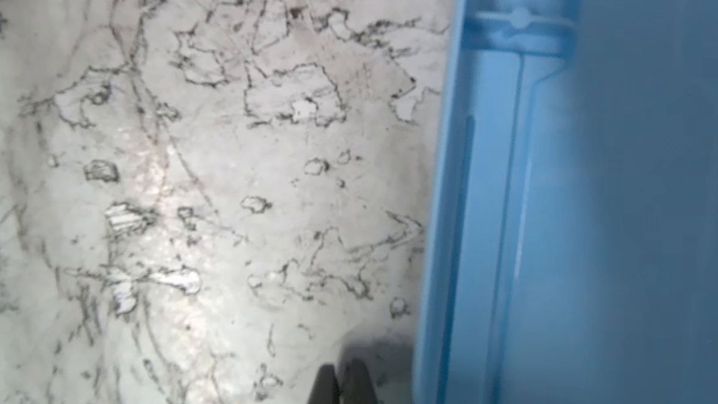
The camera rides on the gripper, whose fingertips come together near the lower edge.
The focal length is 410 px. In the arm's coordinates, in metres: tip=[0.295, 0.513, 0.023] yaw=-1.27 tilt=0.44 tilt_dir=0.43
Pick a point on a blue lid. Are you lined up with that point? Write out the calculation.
Blue lid: at (686, 166)
Where the gripper would land: (330, 378)
Error right in the image ≈ 0.078 m
Error up in the image ≈ 0.048 m
Image right, in the arm's axes = (cos(yaw), sin(yaw)) = (cos(-1.27), sin(-1.27)) = (0.296, -0.955)
Image up, in the arm's axes = (-sin(yaw), cos(yaw)) = (0.955, 0.296)
Move = error right × image right + error up × image up = 0.078 × (0.296, -0.955) + 0.048 × (0.955, 0.296) = (0.069, -0.060) m
Goal = tip + move = (0.295, 0.513) + (0.069, -0.060) = (0.364, 0.453) m
Length of the move = √(0.069² + (-0.060)²) = 0.091 m
Lined up (within 0.02 m)? 0.091 ≥ 0.02, so no
